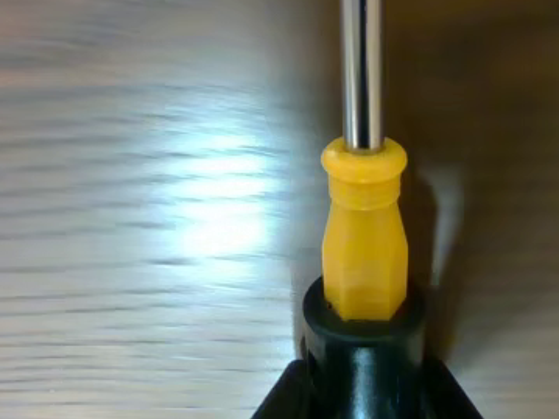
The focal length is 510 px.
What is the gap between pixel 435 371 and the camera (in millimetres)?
79

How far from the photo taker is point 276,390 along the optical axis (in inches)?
3.19

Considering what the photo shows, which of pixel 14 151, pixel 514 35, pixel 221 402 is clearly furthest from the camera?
pixel 221 402

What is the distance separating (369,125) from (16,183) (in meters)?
0.058

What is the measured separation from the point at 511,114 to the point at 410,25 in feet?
0.057

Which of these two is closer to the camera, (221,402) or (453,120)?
(453,120)

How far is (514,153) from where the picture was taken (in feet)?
0.210

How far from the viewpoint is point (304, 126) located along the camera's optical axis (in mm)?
69

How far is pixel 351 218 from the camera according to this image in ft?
0.215

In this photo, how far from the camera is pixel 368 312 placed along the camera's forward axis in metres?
0.071

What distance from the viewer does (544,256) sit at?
0.071m

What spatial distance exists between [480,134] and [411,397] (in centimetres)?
4.0

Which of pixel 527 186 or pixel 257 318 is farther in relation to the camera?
pixel 257 318

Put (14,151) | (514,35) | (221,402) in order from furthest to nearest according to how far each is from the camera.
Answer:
(221,402) > (14,151) > (514,35)

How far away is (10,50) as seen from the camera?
7.4 centimetres

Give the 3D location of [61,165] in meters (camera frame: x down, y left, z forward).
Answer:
(-0.007, 0.032, 0.082)

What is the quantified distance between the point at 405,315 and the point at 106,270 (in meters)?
0.052

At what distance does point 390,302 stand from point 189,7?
47 mm

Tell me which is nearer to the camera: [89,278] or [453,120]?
[453,120]

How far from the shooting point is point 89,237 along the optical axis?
0.089m

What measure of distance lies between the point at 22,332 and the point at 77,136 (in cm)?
4.8

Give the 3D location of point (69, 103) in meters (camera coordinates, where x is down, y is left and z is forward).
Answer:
(-0.015, 0.029, 0.076)

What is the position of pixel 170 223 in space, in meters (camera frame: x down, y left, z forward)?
(0.002, 0.017, 0.084)
